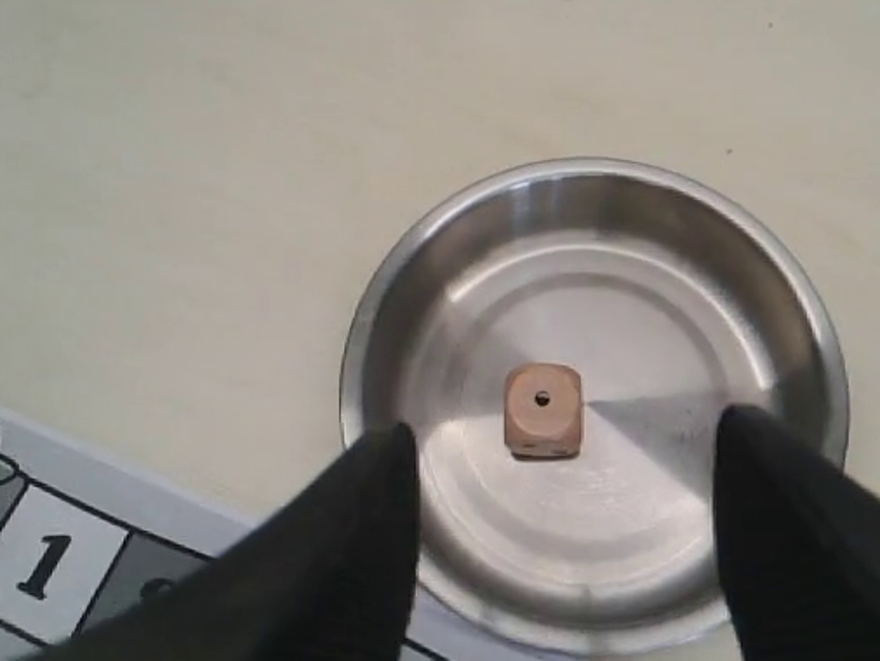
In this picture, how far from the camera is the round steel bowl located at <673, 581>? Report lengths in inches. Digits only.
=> 12.3
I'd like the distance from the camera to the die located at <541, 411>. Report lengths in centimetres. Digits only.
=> 30.8
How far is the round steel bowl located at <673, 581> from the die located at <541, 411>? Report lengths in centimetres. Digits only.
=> 7.8
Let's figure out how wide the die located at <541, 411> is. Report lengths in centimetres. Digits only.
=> 2.7
